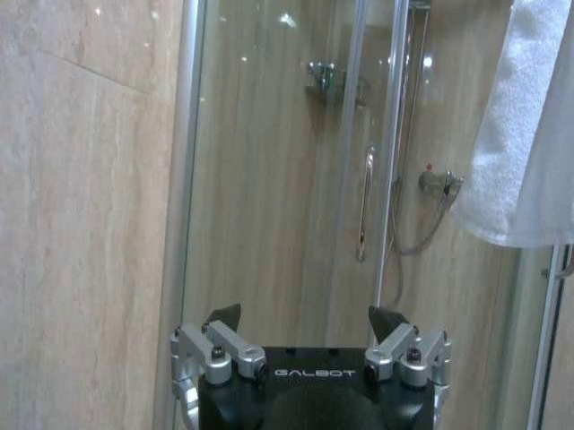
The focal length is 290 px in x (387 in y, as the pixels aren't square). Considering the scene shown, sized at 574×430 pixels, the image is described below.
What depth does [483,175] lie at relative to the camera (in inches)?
18.25

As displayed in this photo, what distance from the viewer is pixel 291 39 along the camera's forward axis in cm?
59.6

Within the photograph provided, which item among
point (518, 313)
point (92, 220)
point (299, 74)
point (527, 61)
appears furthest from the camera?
point (518, 313)

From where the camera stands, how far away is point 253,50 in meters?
0.634

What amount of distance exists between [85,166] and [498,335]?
4.433 ft

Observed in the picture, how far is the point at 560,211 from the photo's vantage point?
1.415 ft

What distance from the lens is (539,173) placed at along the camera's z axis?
1.449ft

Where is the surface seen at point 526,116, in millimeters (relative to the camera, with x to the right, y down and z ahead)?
(347, -114, 432)

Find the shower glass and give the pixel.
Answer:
(287, 179)

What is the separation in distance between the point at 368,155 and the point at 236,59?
1.123 ft

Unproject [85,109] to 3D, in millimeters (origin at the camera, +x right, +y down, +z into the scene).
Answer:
(-337, -134, 469)

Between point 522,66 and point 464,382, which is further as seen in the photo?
point 464,382

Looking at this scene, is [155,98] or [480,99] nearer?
[155,98]

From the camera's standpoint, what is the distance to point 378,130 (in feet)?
1.714

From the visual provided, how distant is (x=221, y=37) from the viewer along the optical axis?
25.73 inches

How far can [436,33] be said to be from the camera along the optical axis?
119.9 cm

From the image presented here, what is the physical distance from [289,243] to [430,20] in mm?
1060

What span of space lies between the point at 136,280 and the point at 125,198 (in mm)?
132
